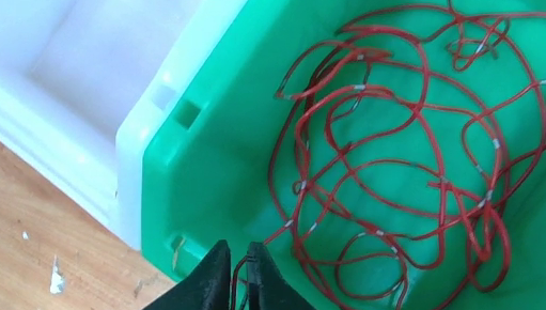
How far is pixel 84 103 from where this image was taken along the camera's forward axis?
0.220 metres

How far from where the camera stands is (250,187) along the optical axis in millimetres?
195

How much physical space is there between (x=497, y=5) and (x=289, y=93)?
3.67 inches

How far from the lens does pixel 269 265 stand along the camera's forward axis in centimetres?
11.8

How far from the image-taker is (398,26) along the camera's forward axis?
0.198m

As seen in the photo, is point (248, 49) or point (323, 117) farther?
point (323, 117)

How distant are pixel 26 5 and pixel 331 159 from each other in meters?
0.151

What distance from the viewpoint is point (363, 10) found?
0.650 ft

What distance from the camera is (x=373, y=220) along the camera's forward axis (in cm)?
18.9

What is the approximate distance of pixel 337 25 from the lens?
181 mm

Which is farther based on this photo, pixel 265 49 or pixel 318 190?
pixel 318 190

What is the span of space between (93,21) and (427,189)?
0.173 m

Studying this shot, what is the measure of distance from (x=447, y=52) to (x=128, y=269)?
0.168 metres

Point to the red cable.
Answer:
(388,185)

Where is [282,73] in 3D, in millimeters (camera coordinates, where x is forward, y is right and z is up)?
(157, 3, 27)

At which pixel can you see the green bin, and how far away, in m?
[218,153], 0.149 m

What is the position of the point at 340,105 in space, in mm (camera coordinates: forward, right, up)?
(198, 28, 21)

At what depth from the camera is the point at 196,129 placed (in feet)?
0.418
